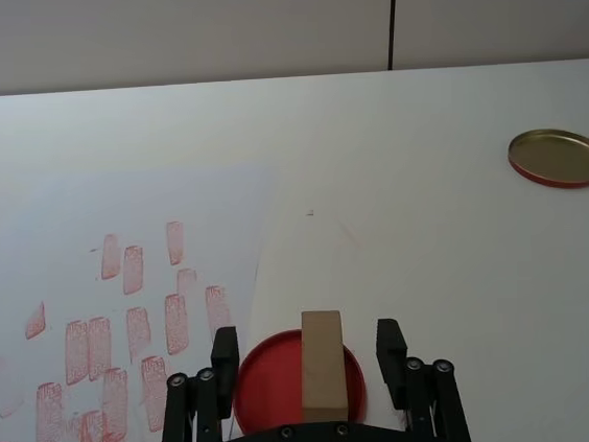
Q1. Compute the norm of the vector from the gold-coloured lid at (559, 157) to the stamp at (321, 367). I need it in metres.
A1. Around 0.259 m.

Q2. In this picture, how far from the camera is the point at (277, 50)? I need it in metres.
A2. Around 0.426 m.

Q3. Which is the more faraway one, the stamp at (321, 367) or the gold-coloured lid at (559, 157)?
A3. The gold-coloured lid.

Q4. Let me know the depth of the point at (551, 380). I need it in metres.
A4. Around 0.196 m.

